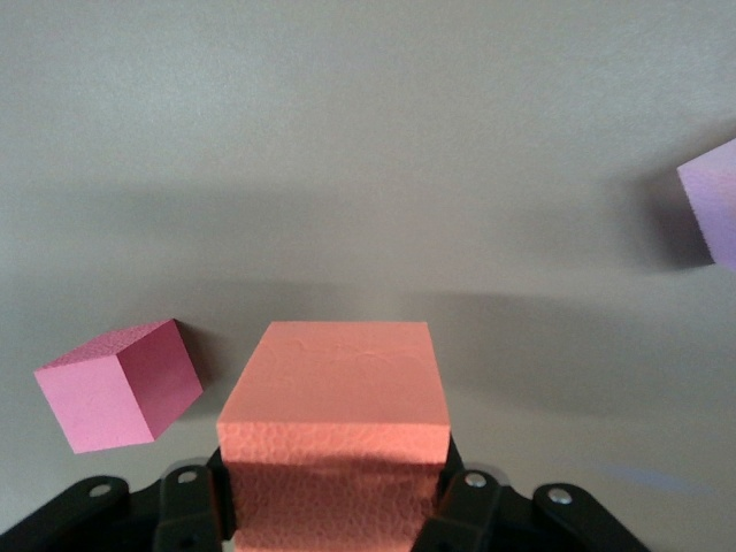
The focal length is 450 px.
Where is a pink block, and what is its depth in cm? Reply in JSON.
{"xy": [121, 388], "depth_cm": 25.8}
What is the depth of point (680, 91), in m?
0.223
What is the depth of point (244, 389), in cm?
12.4
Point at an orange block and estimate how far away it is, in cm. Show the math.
Location: (334, 424)
Edges: (219, 437), (449, 437)
Apparent span = 449 - 219 = 230 px
True span ≈ 6.0 cm
Distance from the camera = focal length × true span / apparent span = 450 × 6.0 / 230 = 11.7 cm
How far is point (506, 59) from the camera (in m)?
0.231
